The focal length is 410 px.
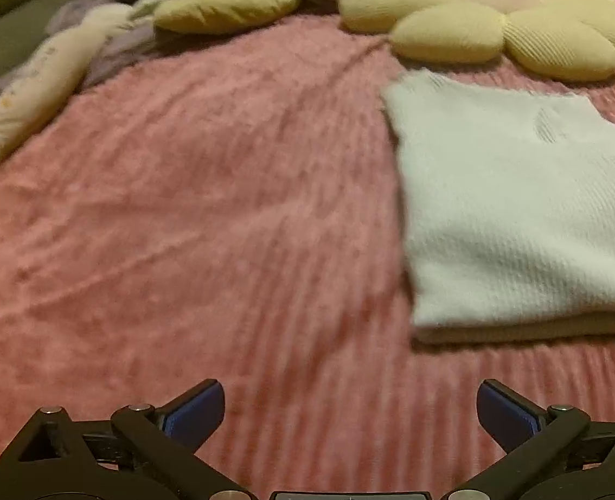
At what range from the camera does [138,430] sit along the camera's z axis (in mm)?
83

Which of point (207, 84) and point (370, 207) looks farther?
point (207, 84)

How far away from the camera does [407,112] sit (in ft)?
1.095

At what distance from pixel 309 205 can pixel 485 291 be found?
0.552 ft

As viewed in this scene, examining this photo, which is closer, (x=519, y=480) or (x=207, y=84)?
(x=519, y=480)

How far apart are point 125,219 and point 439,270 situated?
311mm

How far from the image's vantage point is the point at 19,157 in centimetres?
58.5

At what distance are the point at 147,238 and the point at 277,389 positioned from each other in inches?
8.23

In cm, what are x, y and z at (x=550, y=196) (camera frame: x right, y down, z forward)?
(15.4, -3.7, 22.6)

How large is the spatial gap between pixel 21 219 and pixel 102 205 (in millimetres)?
178

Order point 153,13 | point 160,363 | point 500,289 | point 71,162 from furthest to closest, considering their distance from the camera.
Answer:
point 153,13, point 71,162, point 160,363, point 500,289

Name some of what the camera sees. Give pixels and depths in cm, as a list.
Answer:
- yellow flower-shaped cushion (500, 19): 46.1 cm
- ribbed pink bedspread (185, 231): 36.0 cm
- folded white knit garment (538, 209): 21.9 cm

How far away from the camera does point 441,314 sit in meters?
0.213

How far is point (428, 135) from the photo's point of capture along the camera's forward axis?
11.47 inches

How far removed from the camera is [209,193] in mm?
396

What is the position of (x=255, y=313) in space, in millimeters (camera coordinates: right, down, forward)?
(-35, 41, 266)

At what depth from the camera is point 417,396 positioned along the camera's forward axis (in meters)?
0.207

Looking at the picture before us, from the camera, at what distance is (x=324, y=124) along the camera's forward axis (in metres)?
0.417
